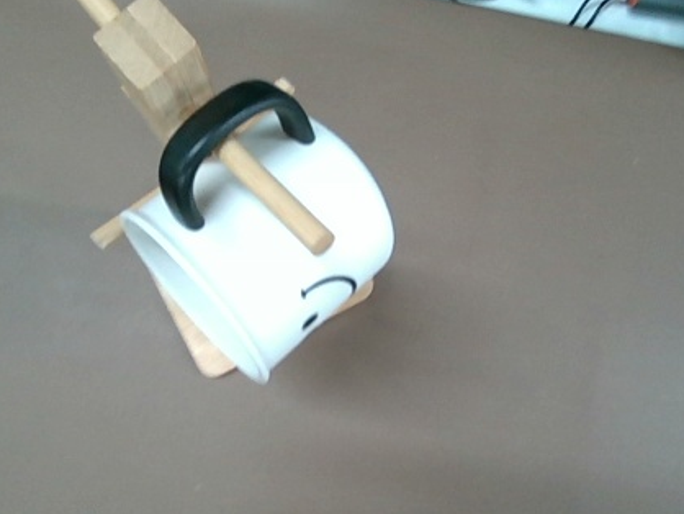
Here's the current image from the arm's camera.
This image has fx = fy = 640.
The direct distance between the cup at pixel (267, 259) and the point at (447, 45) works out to 0.41 m.
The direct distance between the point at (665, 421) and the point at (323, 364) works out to 0.29 m.
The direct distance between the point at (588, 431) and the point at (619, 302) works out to 0.11 m.
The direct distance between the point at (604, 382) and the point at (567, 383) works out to 0.03 m.
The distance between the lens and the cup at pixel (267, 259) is 0.25 m.
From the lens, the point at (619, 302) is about 0.55 m away.
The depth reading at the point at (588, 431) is 0.52 m.
